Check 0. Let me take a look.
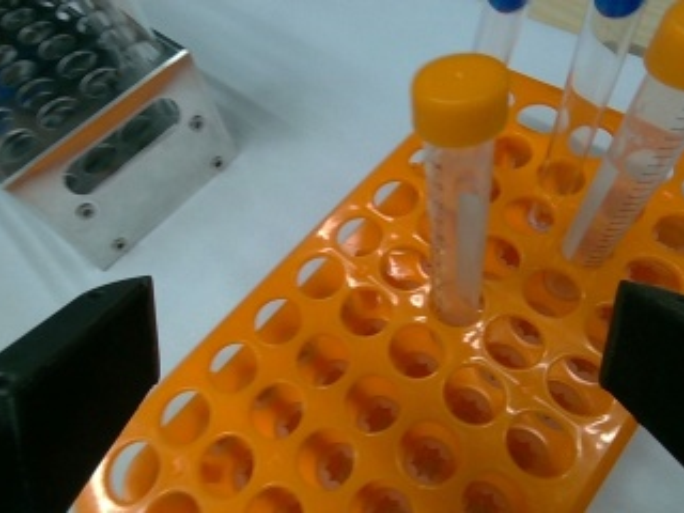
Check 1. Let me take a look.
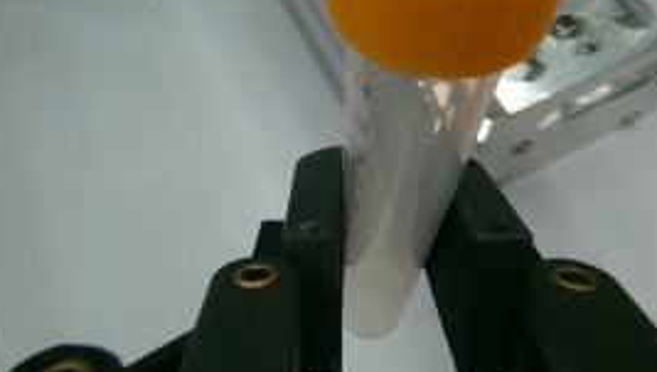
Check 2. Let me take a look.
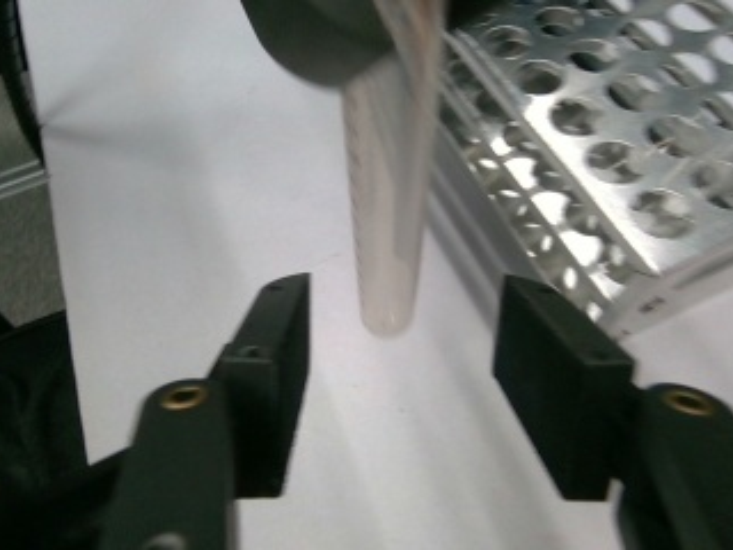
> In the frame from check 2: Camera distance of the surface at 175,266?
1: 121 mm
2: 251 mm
2
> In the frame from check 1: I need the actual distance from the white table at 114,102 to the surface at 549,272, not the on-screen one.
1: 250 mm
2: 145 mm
1
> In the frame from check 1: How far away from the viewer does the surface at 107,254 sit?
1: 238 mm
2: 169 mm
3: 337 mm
1
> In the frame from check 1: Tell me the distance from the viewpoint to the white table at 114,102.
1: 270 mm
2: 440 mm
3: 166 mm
1
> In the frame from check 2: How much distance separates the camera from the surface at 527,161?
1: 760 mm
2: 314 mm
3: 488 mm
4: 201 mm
4
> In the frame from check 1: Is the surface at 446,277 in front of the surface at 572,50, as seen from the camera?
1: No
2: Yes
2
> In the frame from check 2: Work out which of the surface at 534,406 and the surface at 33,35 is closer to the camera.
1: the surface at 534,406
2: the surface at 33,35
1
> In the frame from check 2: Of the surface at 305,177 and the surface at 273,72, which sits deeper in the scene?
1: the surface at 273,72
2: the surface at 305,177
1
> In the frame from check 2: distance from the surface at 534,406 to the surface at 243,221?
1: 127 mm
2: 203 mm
2
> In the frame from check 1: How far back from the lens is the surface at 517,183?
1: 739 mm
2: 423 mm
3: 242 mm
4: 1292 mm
3
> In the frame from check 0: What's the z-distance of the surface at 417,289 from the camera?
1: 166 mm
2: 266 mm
1
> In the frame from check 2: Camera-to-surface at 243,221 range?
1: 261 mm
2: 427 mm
1
